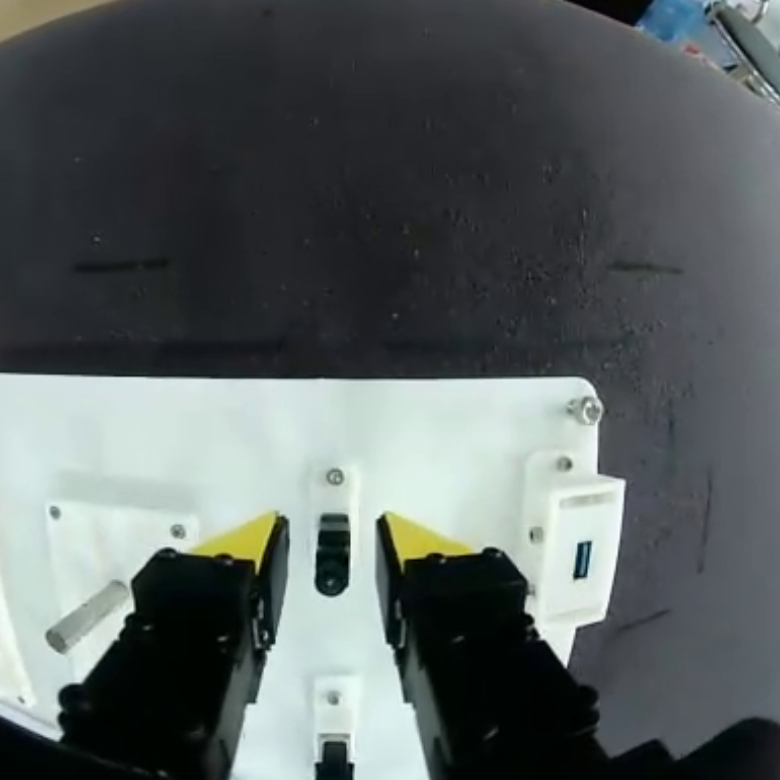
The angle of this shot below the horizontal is 83°.
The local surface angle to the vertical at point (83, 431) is 90°.
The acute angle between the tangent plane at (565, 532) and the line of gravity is 85°.
